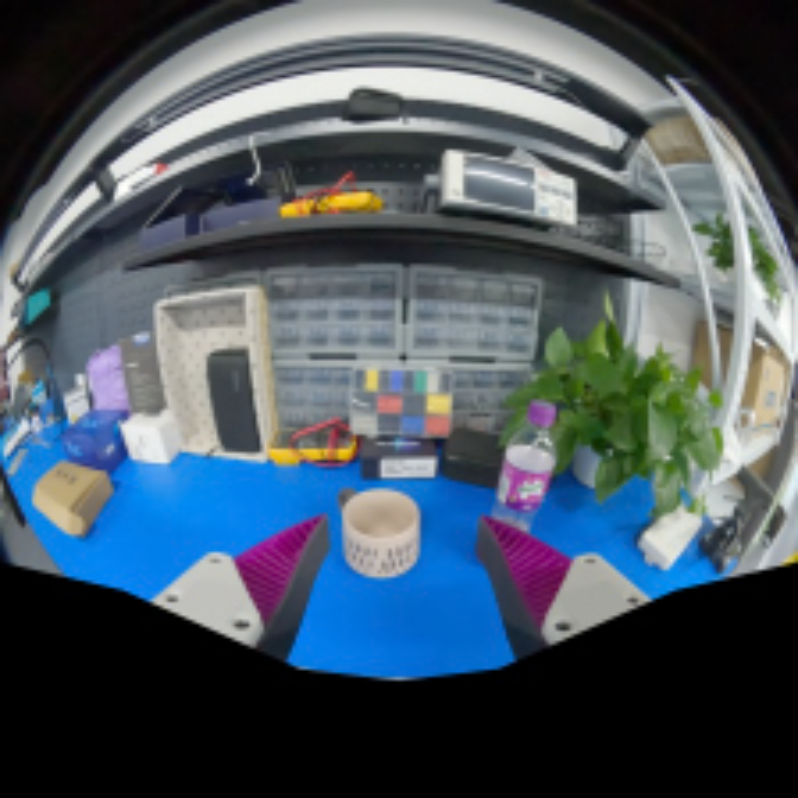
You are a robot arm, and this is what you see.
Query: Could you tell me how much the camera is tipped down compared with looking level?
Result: approximately 22 deg
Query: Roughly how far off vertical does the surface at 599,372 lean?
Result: approximately 44 deg
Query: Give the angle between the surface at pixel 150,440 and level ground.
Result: approximately 87 deg
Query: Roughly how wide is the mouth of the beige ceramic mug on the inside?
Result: approximately 0.085 metres
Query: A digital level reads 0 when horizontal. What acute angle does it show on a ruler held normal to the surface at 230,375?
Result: approximately 1 deg
